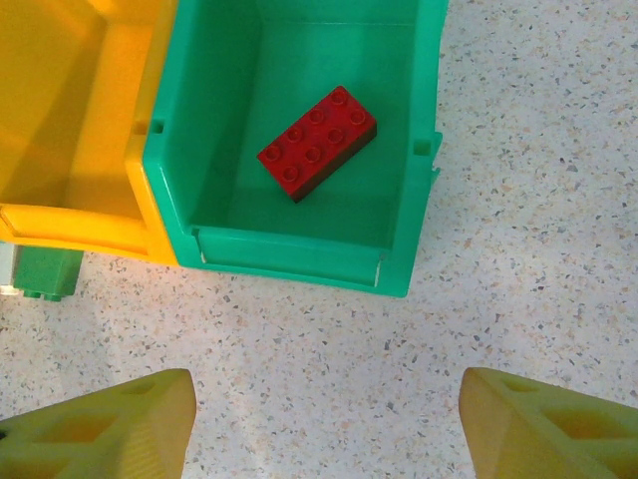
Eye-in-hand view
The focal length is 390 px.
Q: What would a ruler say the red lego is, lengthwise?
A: About 0.062 m
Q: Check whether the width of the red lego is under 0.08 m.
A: Yes
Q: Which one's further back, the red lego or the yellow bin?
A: The yellow bin
